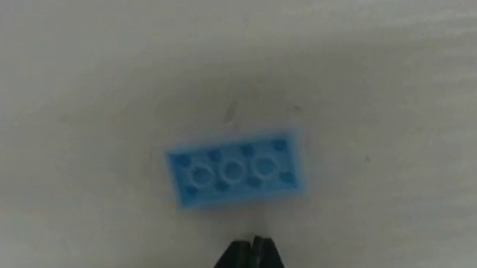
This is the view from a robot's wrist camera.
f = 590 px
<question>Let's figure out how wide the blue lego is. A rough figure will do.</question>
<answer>About 16 millimeters</answer>
